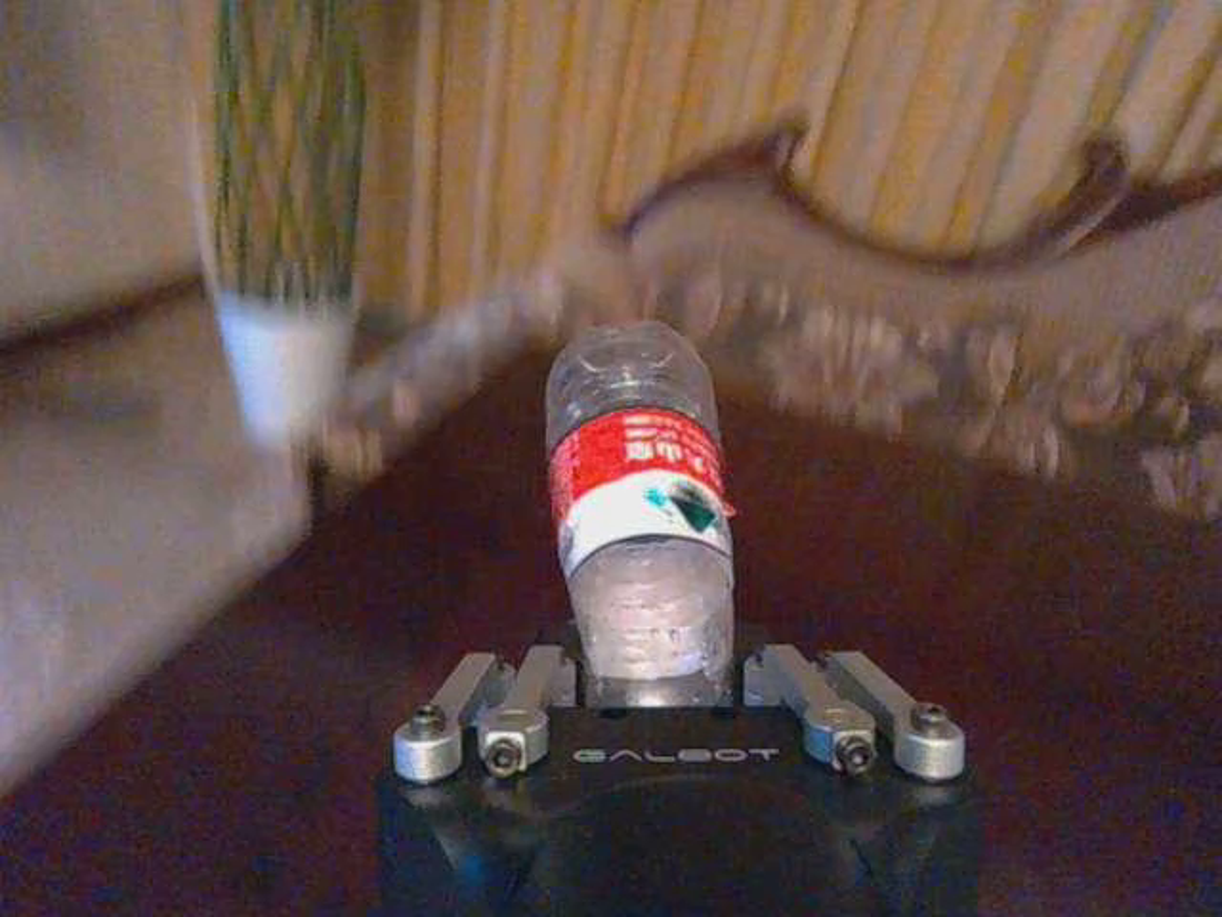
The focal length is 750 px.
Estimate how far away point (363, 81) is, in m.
1.61
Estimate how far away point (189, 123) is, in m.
2.26
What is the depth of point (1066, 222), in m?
1.42
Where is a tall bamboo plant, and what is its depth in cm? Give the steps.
Position in the image: (291, 81)
Edges: (216, 154), (361, 154)
Size in the image = 361 - 216 = 145 px
Physical size ≈ 29.1 cm
Depth = focal length × physical size / size in the image = 750 × 29.1 / 145 = 150.5 cm
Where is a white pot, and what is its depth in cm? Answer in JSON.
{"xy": [287, 348], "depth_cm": 168.7}
